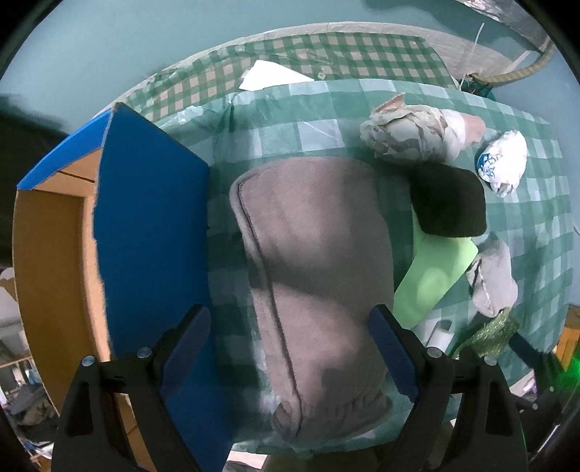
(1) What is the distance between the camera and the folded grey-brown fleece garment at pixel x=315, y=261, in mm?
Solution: The z-distance from the camera to the folded grey-brown fleece garment at pixel x=315, y=261 is 140mm.
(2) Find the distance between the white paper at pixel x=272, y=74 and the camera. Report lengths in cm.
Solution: The white paper at pixel x=272, y=74 sits 49.4cm from the camera.
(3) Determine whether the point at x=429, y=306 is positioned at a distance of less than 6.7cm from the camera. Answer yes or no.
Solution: No
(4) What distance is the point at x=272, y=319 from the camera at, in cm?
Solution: The depth of the point at x=272, y=319 is 13.9cm.
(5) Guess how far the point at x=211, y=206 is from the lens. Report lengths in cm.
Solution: From where the picture was taken, the point at x=211, y=206 is about 17.9cm away.
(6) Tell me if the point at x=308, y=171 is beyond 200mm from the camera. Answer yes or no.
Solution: No
